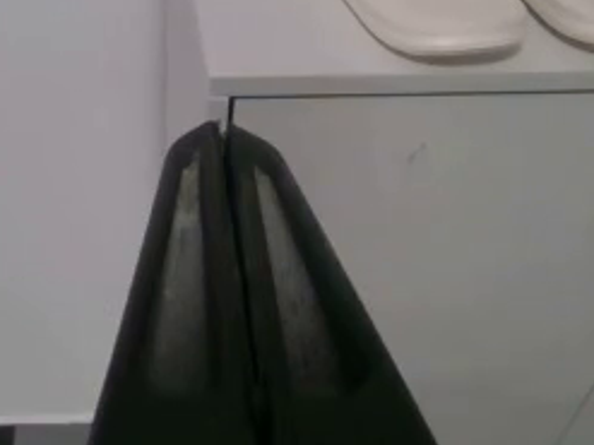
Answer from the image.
The scene depth at point x=453, y=232 is 35.7 cm.
Relative to the camera, point x=393, y=208 sits at a depth of 33.7 cm.
In this image, the depth of point x=523, y=244 is roughly 37.3 cm.
The distance between the lens and point x=523, y=294 is 40.1 cm.
From the look of it, point x=119, y=8 is 51.2 cm from the camera.
The z-distance from the camera to point x=566, y=66 is 31.3 cm.
Point x=75, y=128 sits 56.7 cm from the camera.
